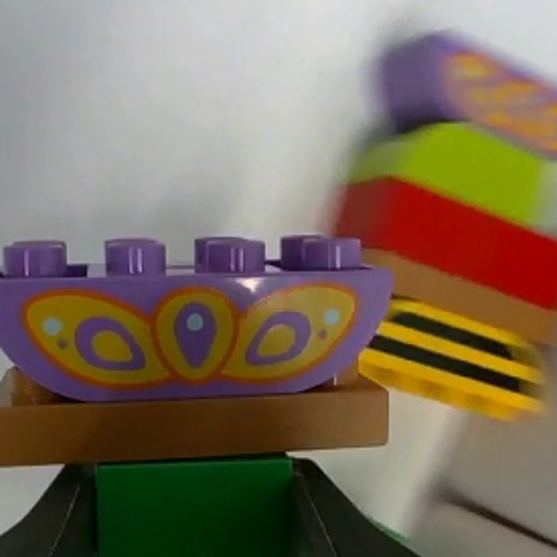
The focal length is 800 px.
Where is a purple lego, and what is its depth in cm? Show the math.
Position in the image: (134, 329)
Edges: (183, 266), (186, 396)
Span in the image = √((186 − 183)² + (396 − 266)²) = 130 px
Physical span ≈ 1.9 cm
Distance = focal length × physical span ÷ span in the image = 800 × 1.9 ÷ 130 = 11.7 cm
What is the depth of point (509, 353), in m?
0.222
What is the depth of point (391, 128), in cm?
23.2
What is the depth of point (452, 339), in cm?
21.5
